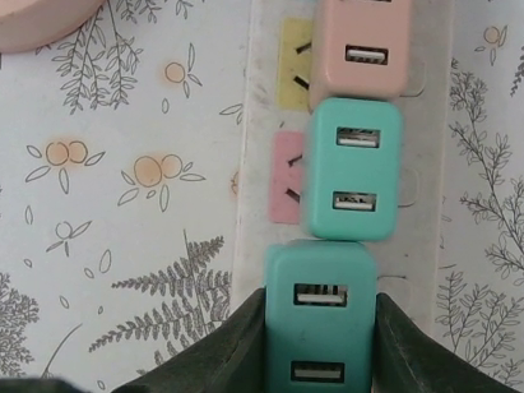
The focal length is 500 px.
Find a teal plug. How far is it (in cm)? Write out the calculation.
Position in the image: (320, 283)
Edge pixels: (267, 327), (373, 329)
Span in the image = √((373 − 267)² + (329 − 327)²) = 106 px
Physical span ≈ 2.6 cm
Depth = focal length × physical span ÷ span in the image = 500 × 2.6 ÷ 106 = 12.3 cm
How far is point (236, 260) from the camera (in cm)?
18.7
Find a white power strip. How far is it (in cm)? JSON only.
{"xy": [408, 255], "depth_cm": 19.2}
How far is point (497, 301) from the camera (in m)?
0.226
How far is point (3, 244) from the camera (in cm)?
20.3
